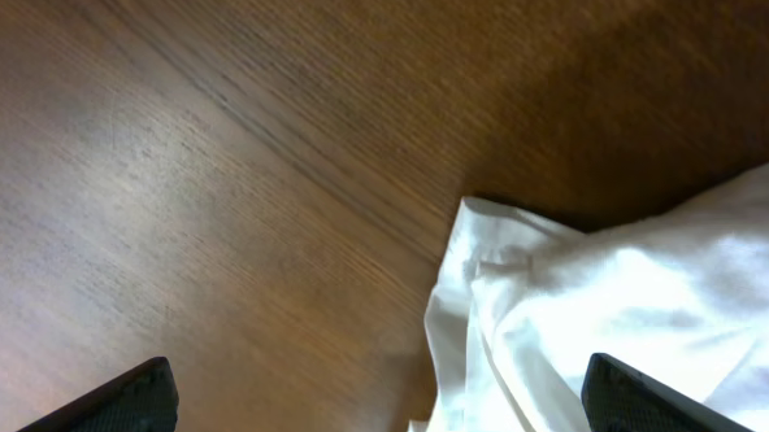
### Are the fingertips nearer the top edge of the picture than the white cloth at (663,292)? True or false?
false

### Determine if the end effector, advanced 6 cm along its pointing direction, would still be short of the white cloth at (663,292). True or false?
false

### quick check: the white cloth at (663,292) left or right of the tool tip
right

